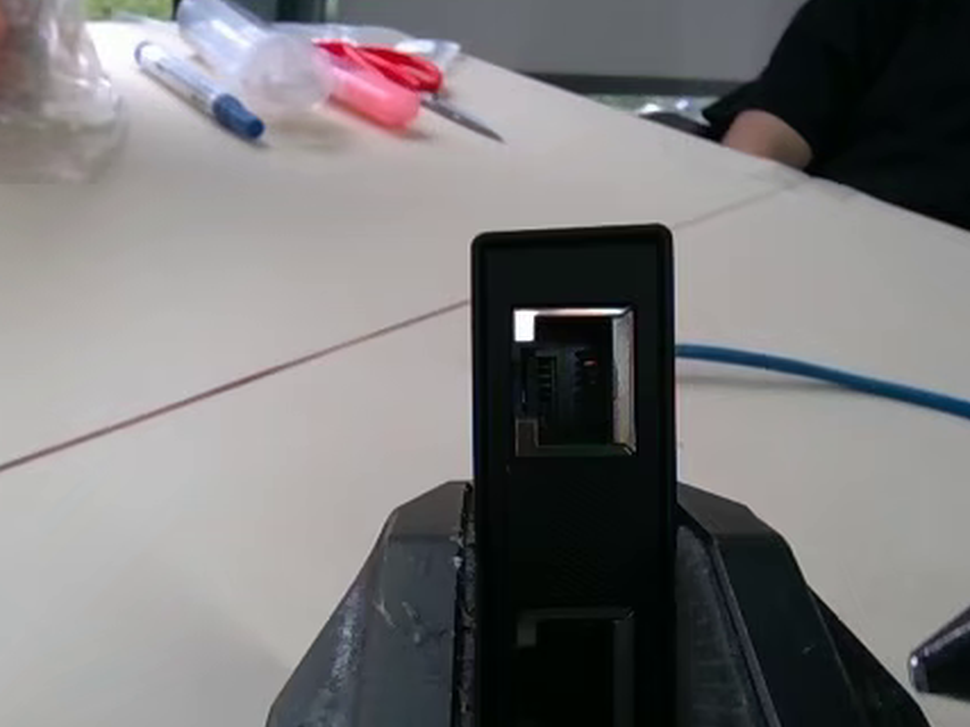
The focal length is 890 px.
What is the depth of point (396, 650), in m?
0.066
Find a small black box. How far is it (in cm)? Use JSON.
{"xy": [571, 555], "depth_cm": 8.0}
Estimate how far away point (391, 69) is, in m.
0.541
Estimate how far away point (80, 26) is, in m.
0.373
